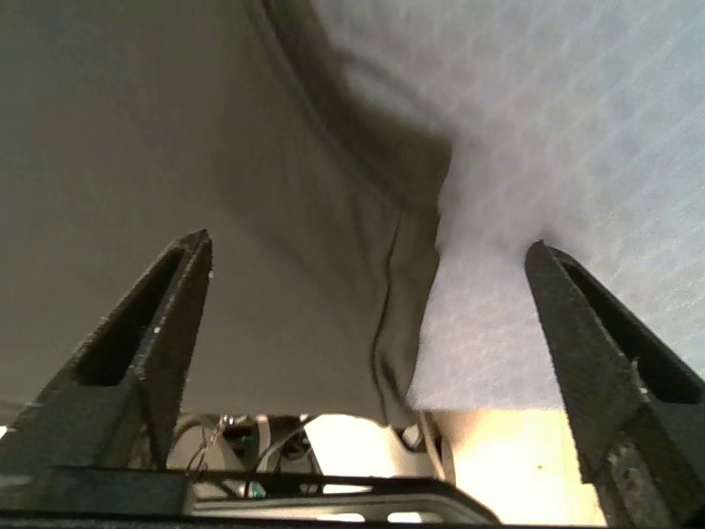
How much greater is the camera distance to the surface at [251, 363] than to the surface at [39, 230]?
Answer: 3.0 cm.
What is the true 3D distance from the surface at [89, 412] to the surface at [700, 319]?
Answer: 14.8 cm.
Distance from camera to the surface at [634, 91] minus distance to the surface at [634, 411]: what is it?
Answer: 2.7 cm.
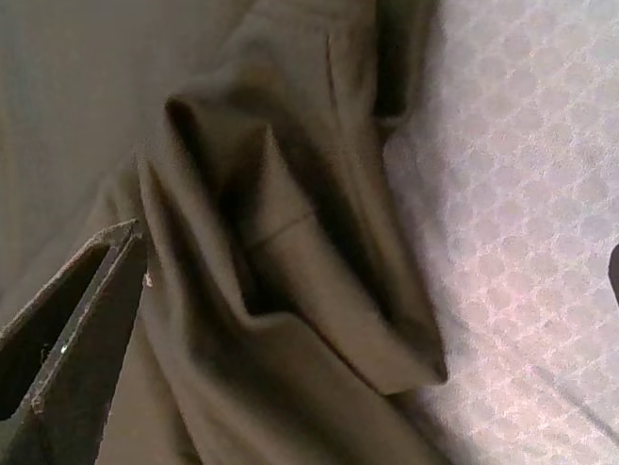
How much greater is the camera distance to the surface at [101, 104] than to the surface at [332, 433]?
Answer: 4.6 cm.
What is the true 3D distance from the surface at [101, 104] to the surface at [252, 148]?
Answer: 8.7 cm.
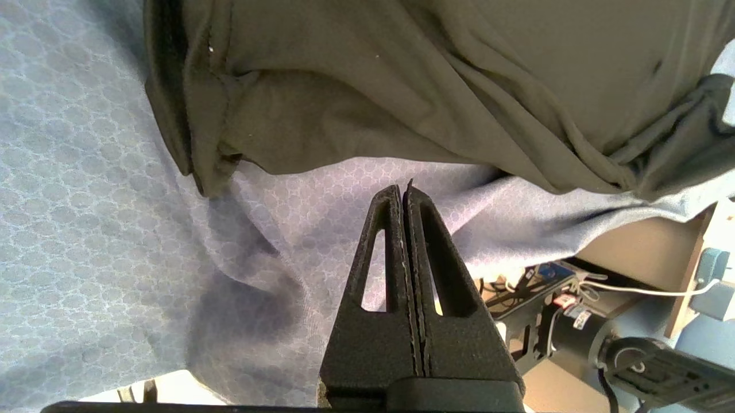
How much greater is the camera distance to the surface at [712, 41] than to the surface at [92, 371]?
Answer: 24.0 cm.
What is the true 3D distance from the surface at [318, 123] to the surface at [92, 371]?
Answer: 15.5 cm.
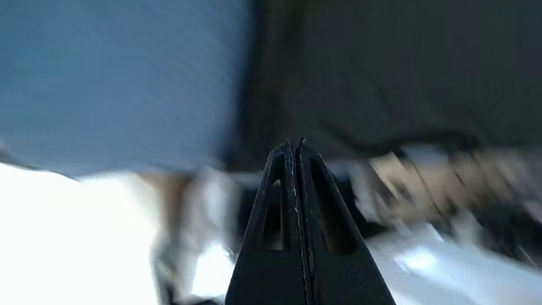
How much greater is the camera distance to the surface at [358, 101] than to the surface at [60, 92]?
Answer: 9.1 cm.
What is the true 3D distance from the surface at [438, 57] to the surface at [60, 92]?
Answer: 31.4 cm.
